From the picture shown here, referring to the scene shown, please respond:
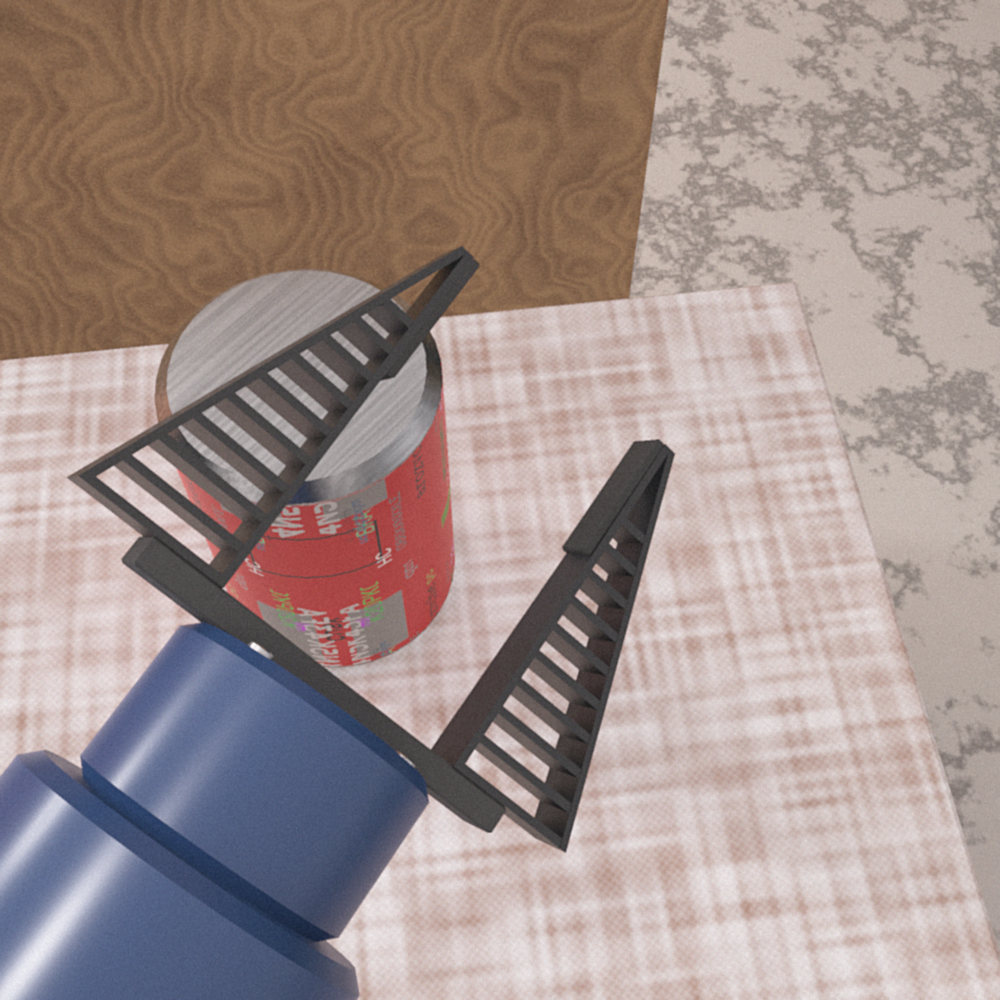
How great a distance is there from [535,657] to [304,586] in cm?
11.8

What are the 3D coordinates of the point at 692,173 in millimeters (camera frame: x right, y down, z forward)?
(200, -339, 1350)

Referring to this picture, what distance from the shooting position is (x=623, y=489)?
26.6cm

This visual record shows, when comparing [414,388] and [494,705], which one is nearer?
[494,705]

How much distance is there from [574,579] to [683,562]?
0.174 m

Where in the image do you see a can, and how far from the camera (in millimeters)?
(361, 499), 323 millimeters

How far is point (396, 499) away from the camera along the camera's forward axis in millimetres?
334

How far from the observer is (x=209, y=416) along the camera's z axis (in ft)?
1.066

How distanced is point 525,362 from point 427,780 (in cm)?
24.7

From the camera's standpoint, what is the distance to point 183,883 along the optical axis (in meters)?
0.196

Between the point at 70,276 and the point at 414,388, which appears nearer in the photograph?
the point at 414,388

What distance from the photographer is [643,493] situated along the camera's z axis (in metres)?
0.274

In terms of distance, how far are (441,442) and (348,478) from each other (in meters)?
0.037

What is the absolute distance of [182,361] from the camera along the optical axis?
333 mm

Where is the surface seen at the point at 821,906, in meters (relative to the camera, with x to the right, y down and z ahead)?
(0.092, 0.116, 0.373)

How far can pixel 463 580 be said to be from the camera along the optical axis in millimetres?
425

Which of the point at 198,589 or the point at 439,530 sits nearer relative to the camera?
the point at 198,589

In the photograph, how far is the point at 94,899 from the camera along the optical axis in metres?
0.193
